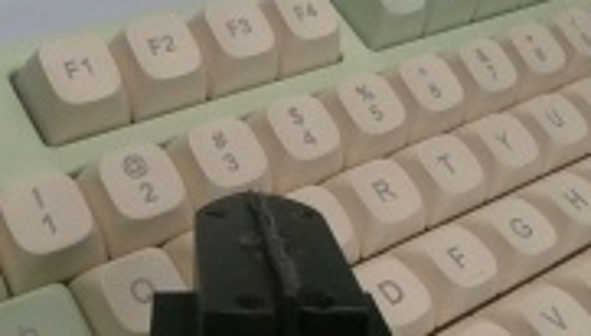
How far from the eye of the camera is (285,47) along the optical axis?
0.163 metres

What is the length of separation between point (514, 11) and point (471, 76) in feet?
0.144

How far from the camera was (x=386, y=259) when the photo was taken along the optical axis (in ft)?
0.457

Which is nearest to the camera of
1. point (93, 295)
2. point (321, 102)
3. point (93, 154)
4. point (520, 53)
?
point (93, 295)

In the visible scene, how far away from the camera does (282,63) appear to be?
0.164 m

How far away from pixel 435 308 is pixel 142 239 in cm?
5.7

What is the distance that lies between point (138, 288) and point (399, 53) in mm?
98

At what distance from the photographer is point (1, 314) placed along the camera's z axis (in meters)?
0.103

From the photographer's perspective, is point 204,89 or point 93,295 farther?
point 204,89

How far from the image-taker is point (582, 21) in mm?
205

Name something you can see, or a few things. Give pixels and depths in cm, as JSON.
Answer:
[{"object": "keyboard", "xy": [468, 161], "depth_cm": 16.2}]

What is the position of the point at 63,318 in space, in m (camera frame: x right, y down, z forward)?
(-0.037, 0.024, 0.107)

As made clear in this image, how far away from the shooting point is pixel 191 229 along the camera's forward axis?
0.130 metres

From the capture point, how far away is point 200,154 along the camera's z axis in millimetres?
134

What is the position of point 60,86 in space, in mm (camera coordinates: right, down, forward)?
(-44, -15, 130)

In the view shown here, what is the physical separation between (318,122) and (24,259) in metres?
0.067

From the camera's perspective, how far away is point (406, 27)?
0.184m
